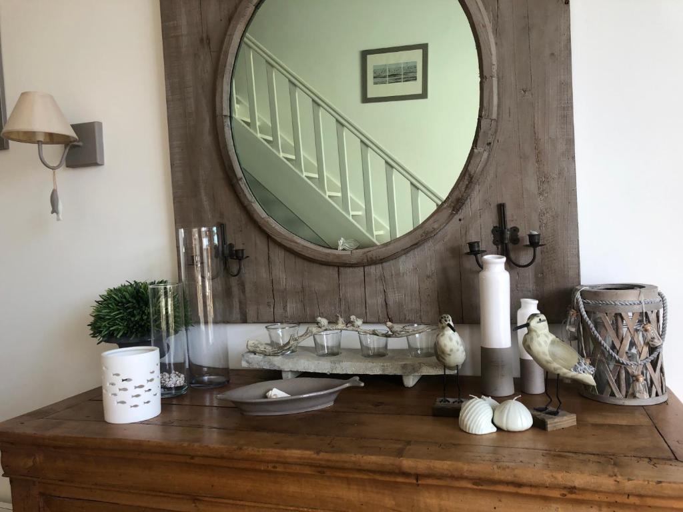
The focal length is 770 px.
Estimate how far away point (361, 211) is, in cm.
189.1
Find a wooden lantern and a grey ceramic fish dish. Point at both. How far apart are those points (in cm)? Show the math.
Wooden lantern: at (623, 341), depth ≈ 154.9 cm
Grey ceramic fish dish: at (289, 404), depth ≈ 160.7 cm
Difference in the image plane ≈ 68.5 cm
Depth difference = 160.7 - 154.9 = 5.8 cm
Straight-line distance = sqrt(difference in the image plane^2 + depth difference^2) = sqrt(68.5^2 + 5.8^2) = 68.7 cm
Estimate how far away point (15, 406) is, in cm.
227.4
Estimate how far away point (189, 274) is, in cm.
188.0
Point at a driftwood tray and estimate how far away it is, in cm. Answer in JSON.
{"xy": [348, 364], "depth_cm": 175.8}
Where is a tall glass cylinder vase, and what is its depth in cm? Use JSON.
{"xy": [203, 307], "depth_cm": 186.6}
